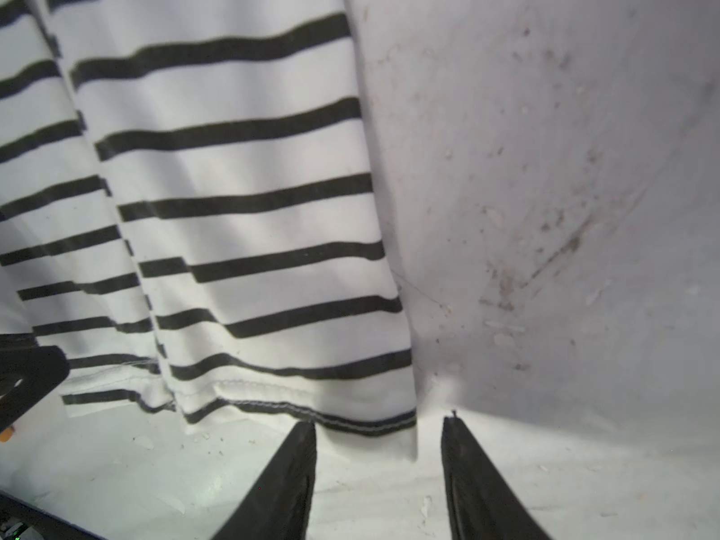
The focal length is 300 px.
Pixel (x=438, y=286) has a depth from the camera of 0.094 meters.
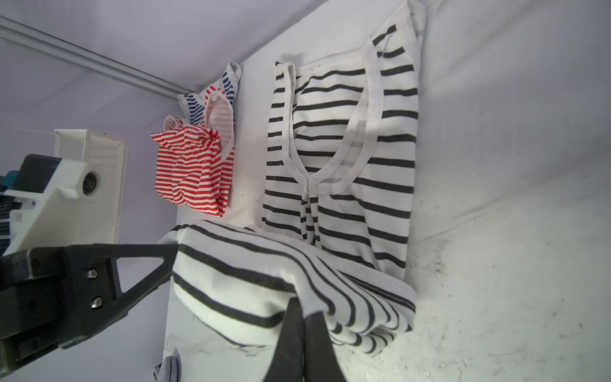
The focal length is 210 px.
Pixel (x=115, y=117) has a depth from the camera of 0.516 meters.
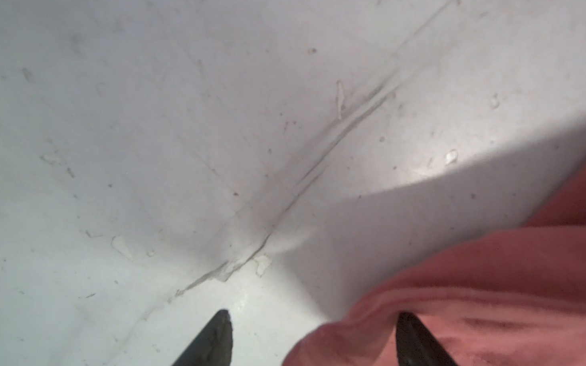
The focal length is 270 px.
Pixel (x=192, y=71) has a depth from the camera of 0.077 meters.
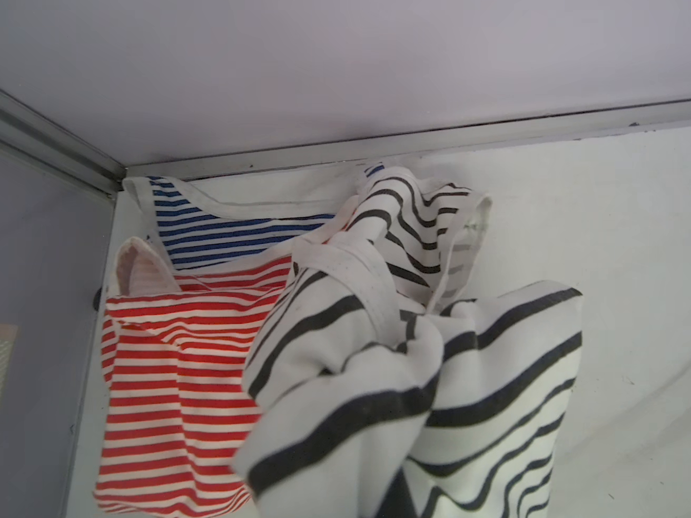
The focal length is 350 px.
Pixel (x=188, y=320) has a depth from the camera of 0.252 meters.
